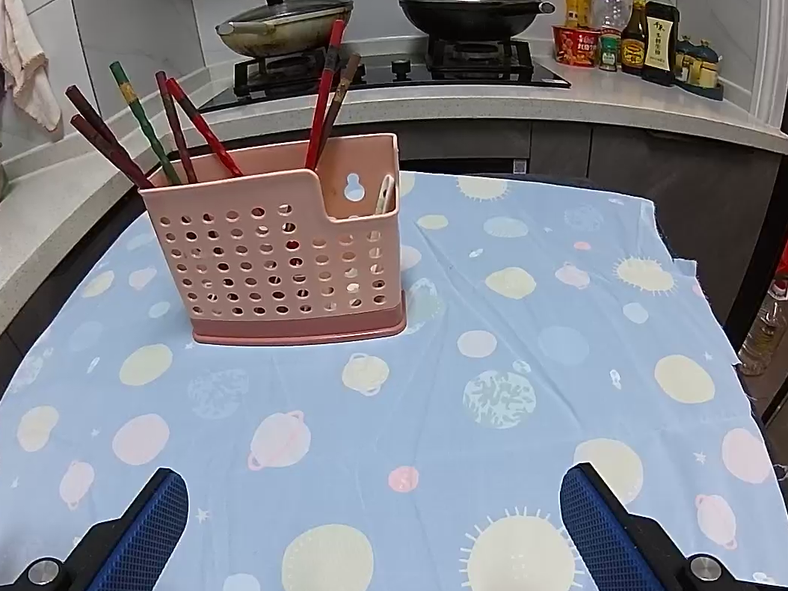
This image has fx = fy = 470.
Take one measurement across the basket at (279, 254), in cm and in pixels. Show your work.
Physical size ≈ 16.0 cm
Edges: (266, 145), (283, 344)
Size in pixels = sqrt((283 - 266)^2 + (344 - 145)^2) = 200 px
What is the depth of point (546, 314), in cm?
37.4
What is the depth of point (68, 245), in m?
0.52
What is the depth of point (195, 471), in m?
0.29
